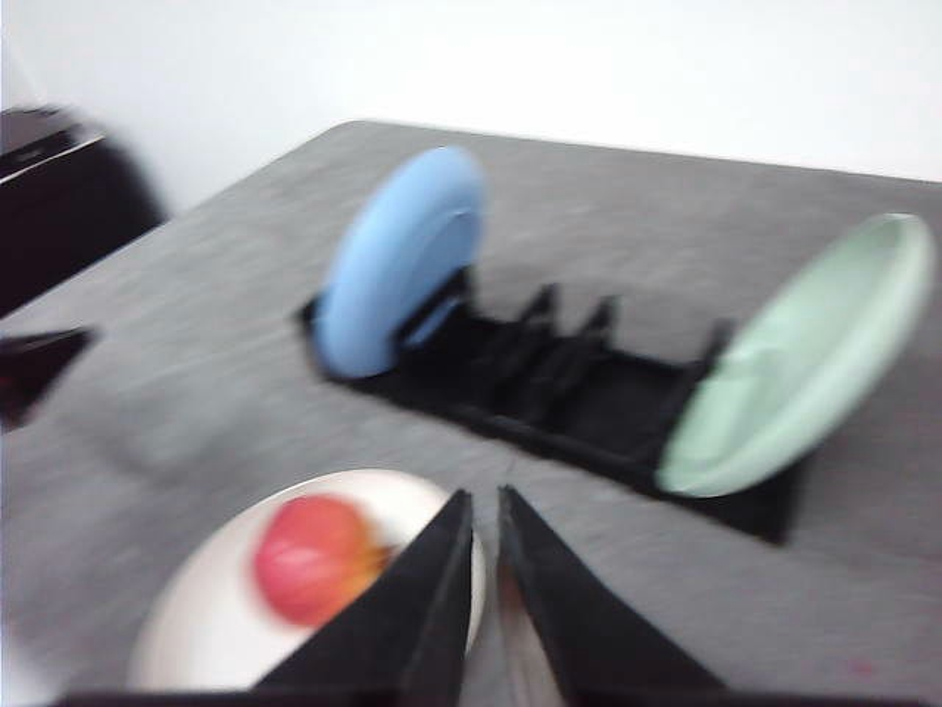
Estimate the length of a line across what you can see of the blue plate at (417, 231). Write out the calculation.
Actual span ~ 19.5 cm
Edge pixels: (322, 362), (473, 160)
Span in pixels = sqrt((473 - 322)**2 + (362 - 160)**2) = 252 px
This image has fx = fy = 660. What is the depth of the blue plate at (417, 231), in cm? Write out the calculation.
Depth = focal length * actual span / span in pixels = 660 * 19.5 / 252 = 51.1 cm
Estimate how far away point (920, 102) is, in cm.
64.2
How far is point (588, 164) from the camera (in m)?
0.83
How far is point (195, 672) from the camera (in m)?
0.40
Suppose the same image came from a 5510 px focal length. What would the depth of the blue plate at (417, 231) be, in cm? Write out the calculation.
Depth = focal length * actual span / span in pixels = 5510 * 19.5 / 252 = 426.4 cm
